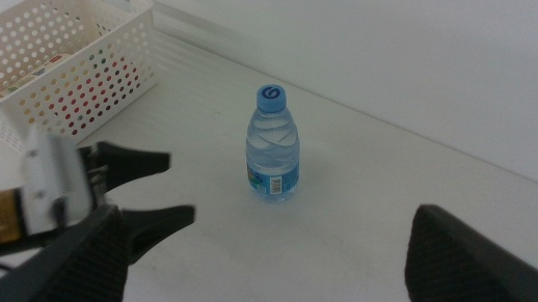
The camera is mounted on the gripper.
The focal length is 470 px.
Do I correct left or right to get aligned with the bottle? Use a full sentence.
To line up with the bottle, the gripper must shift right.

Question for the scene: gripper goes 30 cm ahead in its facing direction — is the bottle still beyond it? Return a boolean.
True

